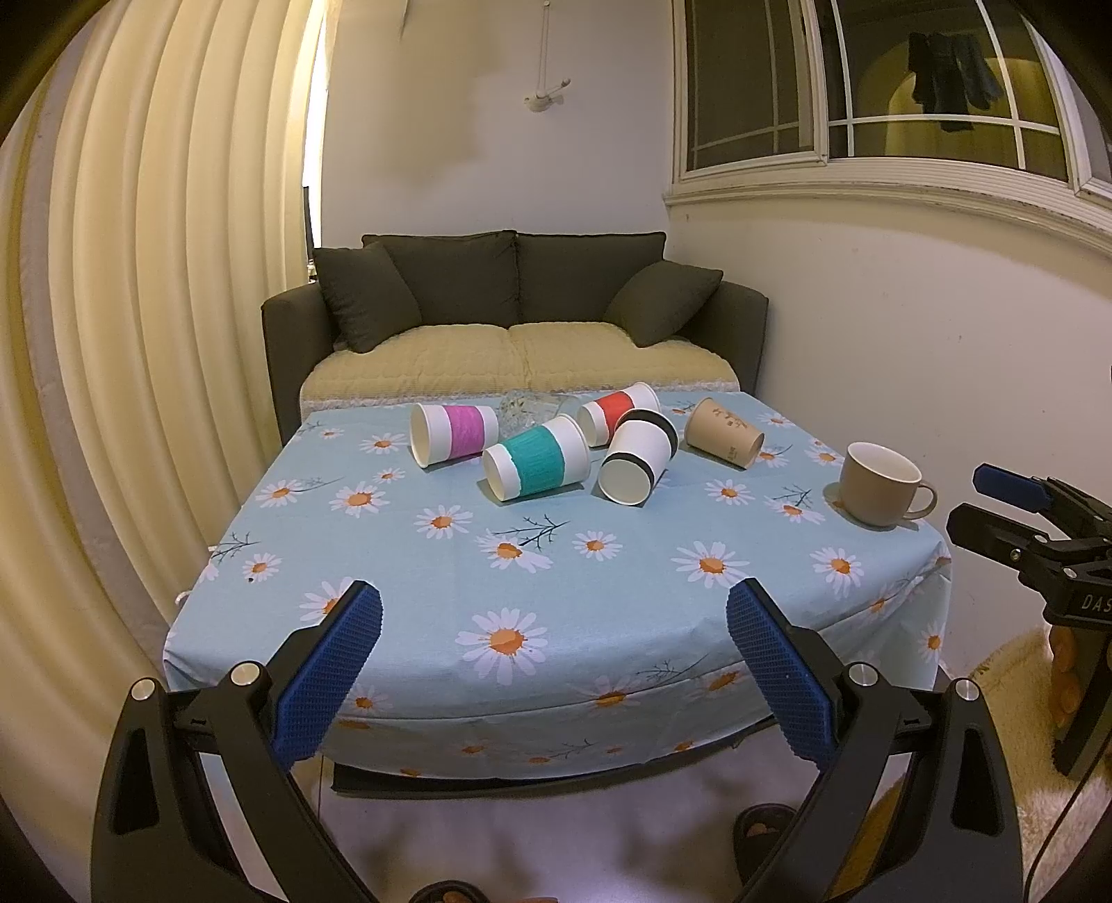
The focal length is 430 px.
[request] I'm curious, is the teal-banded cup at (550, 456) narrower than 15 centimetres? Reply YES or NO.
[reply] YES
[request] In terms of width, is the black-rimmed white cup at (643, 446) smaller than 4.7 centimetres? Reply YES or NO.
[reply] NO
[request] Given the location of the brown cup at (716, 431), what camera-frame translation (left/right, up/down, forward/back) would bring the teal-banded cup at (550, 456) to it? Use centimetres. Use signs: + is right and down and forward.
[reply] +19.9, -3.3, +8.5
